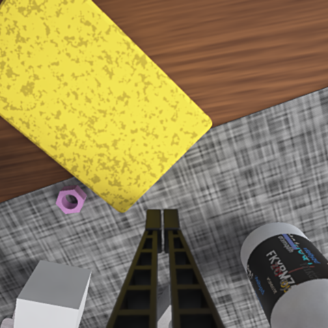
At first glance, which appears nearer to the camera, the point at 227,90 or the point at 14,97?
the point at 14,97

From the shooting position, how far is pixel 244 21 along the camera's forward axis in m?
0.17

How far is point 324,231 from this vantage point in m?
0.21

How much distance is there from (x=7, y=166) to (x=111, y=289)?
11.6 centimetres

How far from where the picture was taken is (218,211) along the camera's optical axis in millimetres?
201

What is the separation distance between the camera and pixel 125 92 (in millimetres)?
141

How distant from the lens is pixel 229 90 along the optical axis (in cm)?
17.9

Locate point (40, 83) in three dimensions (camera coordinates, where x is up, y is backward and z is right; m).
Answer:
(0.038, -0.139, -0.059)

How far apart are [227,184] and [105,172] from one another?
0.08 meters

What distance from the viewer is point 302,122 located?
18.4cm

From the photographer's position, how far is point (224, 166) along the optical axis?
191 millimetres

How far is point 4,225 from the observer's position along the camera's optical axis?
0.656ft

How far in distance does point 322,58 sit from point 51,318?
8.92 inches

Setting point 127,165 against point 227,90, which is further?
point 227,90

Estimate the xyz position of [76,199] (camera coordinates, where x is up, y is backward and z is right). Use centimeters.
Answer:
(-2.4, -19.6, -5.9)

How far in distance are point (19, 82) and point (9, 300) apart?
171 mm

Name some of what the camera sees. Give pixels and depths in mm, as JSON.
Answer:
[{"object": "sponge", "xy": [83, 95], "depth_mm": 141}, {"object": "nut", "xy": [67, 204], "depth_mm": 192}, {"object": "cube", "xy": [52, 296], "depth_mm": 181}, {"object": "bottle", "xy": [299, 282], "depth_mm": 151}]

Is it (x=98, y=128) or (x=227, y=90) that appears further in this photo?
(x=227, y=90)
